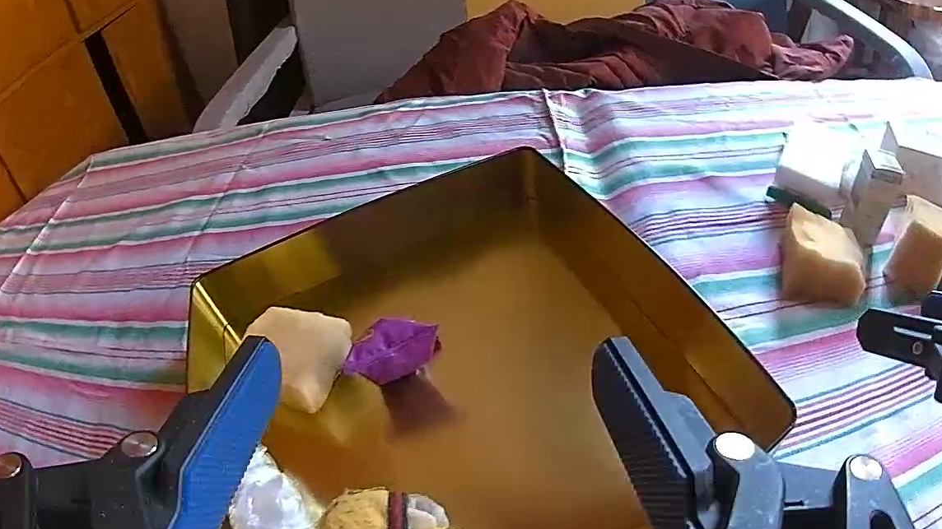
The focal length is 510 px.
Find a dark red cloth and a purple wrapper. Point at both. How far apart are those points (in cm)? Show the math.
Dark red cloth: pixel (612, 41), depth ≈ 63.1 cm
Purple wrapper: pixel (394, 350), depth ≈ 26.9 cm
Gap in the image plane ≈ 39.8 cm
Depth gap = 63.1 - 26.9 = 36.2 cm
Total distance = sqrt(gap in the image plane^2 + depth gap^2) = sqrt(39.8^2 + 36.2^2) = 53.8 cm
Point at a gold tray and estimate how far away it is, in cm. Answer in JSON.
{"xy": [529, 288], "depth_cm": 33.8}
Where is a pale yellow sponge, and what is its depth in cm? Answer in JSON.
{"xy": [303, 354], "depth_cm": 28.5}
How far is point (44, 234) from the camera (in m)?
0.550
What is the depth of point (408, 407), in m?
0.284
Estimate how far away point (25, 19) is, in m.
0.751
